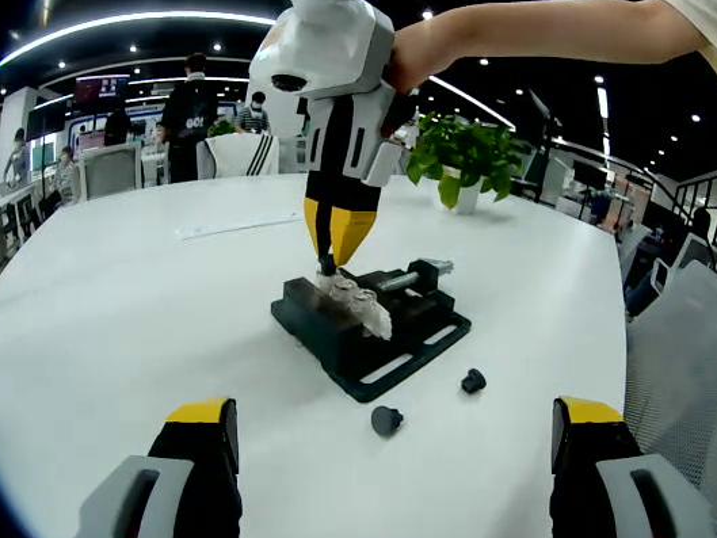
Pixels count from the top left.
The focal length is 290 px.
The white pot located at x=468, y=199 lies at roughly 76.3 cm from the camera.
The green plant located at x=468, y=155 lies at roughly 69.7 cm from the camera.
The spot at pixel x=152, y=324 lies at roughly 21.6 cm from the camera.
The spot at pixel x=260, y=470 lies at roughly 12.2 cm from the camera.
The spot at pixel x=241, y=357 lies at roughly 20.3 cm from the camera.
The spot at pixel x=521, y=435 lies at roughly 15.0 cm from the camera.
